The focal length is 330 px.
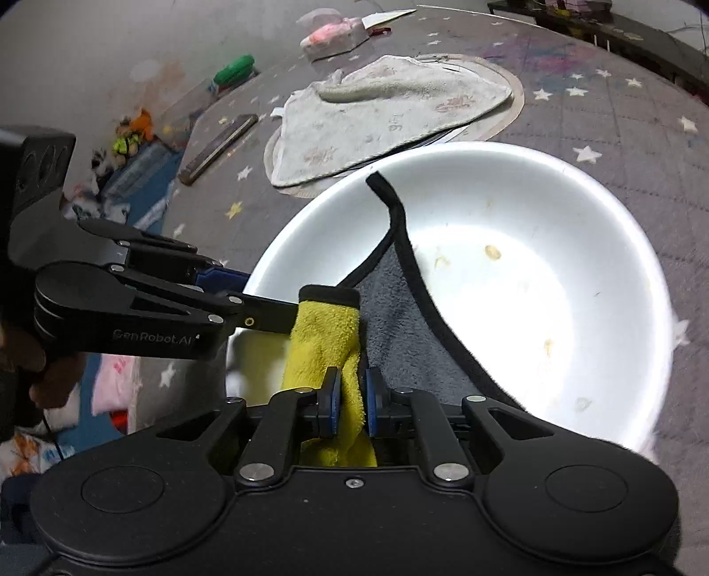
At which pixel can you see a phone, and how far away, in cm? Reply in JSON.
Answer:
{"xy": [220, 149], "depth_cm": 47.0}

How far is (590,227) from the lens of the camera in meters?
0.136

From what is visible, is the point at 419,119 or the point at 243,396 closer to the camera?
the point at 243,396

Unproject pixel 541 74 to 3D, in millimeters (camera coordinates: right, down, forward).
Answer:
(212, -249, 270)

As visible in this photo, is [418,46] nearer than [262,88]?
Yes

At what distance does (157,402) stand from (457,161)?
30.1 centimetres

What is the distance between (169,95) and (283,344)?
2.205 m

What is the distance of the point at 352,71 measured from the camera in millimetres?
456

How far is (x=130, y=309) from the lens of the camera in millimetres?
105

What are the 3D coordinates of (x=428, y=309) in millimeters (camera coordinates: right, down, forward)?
(36, 8, 158)

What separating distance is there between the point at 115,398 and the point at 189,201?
0.451 meters

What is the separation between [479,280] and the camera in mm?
178

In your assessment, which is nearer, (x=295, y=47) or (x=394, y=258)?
(x=394, y=258)

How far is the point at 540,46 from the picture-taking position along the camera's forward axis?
0.309m

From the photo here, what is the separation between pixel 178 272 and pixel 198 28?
2.113 m

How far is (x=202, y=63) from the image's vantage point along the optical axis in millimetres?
1512

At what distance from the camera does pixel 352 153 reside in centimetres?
31.0

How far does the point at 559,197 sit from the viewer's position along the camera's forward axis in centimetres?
15.2
